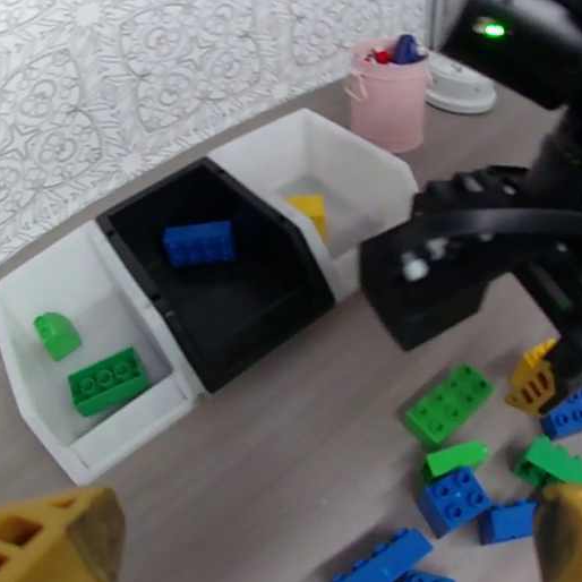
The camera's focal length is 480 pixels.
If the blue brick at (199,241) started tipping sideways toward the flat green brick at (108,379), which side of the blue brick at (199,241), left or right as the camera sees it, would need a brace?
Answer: left
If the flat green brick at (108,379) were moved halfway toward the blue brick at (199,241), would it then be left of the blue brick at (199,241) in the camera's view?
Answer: yes
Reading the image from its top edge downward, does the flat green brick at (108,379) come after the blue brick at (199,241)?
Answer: yes
